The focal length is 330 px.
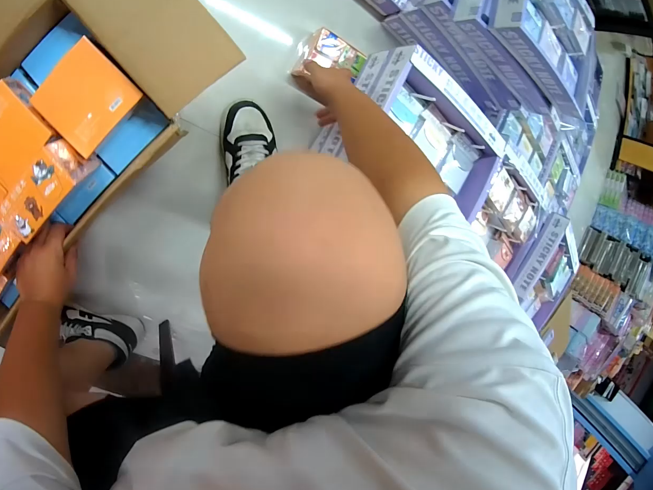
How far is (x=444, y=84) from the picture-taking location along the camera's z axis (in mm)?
519

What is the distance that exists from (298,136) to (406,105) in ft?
0.819

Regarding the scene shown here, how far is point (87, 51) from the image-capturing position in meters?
0.262

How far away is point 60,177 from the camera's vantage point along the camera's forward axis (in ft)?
0.868

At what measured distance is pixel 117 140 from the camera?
0.376 metres

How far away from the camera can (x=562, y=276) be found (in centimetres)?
86.4

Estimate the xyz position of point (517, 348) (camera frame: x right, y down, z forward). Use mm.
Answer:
(134, 70, 186)

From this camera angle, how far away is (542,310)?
968mm

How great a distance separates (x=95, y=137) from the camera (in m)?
0.318

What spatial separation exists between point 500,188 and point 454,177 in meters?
0.132

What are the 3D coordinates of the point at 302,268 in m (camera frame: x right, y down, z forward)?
(-0.014, 0.014, 0.189)

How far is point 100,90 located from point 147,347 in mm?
633

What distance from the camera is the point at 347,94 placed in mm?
421

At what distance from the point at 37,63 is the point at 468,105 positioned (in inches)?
29.62

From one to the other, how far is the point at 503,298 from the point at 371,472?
15.1cm

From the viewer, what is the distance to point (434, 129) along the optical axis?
0.617m

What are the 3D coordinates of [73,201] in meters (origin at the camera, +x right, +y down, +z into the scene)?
(-0.376, -0.062, 0.377)

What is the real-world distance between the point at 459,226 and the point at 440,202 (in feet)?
0.098
